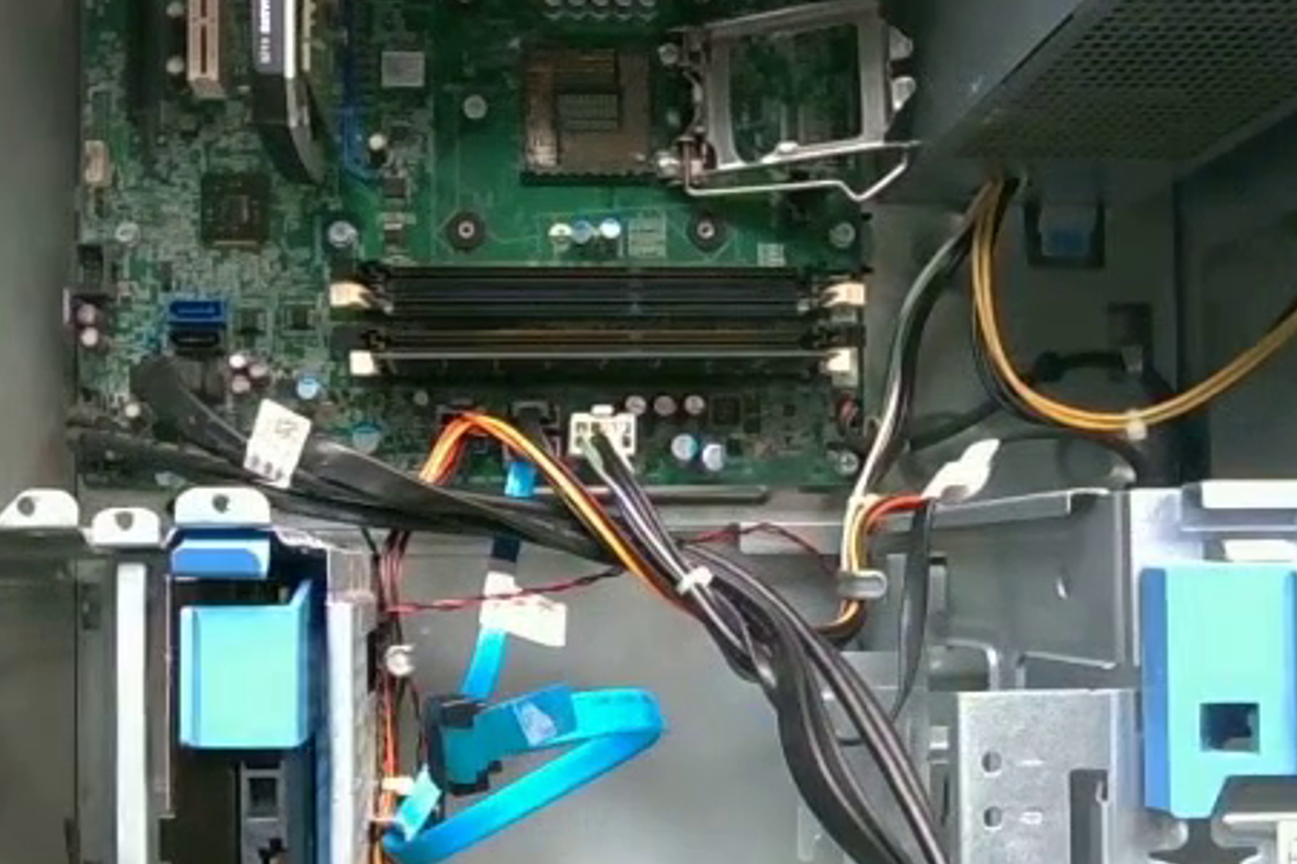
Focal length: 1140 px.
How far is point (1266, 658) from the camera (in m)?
0.202
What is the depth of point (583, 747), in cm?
25.4
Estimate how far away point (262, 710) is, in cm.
21.1
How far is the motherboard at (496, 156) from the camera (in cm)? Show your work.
Physical span ≈ 24.0 cm
Opposite edges: (83, 143), (875, 168)
Span in pixels = √((875 − 83)² + (168 − 143)²) = 792 px
Depth = focal length × physical span ÷ span in pixels = 1140 × 24.0 ÷ 792 = 34.5 cm
